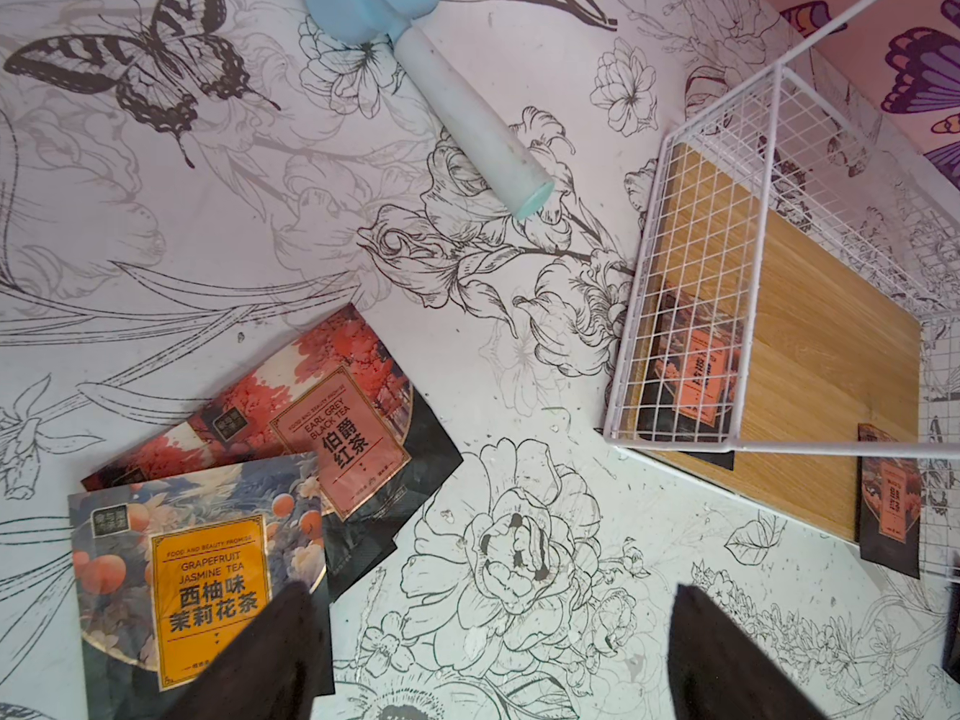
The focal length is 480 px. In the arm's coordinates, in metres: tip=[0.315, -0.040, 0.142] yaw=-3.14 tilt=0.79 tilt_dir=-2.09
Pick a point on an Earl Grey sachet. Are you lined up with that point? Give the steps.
Earl Grey sachet: pixel (344, 429)
Where the gripper would land, going straight down: (362, 519)
Offset right in the image: about -0.010 m
Offset up in the image: about 0.035 m
Image right, in the arm's axes = (cos(yaw), sin(yaw)) = (cos(-3.14), sin(-3.14)) = (-1.000, -0.002)
Image up, in the arm's axes = (-sin(yaw), cos(yaw)) = (0.002, -1.000)
Move = offset right * image right + offset up * image up = -0.010 * (-1.000, -0.002) + 0.035 * (0.002, -1.000) = (0.010, -0.035) m
New position = tip + move = (0.315, -0.040) + (0.010, -0.035) = (0.325, -0.075) m
Distance to move = sqrt(0.010^2 + (-0.035)^2) = 0.036 m
Lined up (within 0.02 m)? 0.036 >= 0.02, so no
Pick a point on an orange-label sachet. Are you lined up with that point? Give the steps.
Orange-label sachet: pixel (202, 585)
Where the gripper would land, going straight down: (362, 519)
Offset right in the image: about -0.057 m
Offset up in the image: about -0.018 m
Image right, in the arm's axes = (cos(yaw), sin(yaw)) = (cos(-3.14), sin(-3.14)) = (-1.000, -0.002)
Image up, in the arm's axes = (-sin(yaw), cos(yaw)) = (0.002, -1.000)
Move = offset right * image right + offset up * image up = -0.057 * (-1.000, -0.002) + (-0.018) * (0.002, -1.000) = (0.057, 0.018) m
New position = tip + move = (0.315, -0.040) + (0.057, 0.018) = (0.372, -0.022) m
Distance to move = sqrt(0.057^2 + 0.018^2) = 0.060 m
Lined up (within 0.02 m)? 0.060 >= 0.02, so no
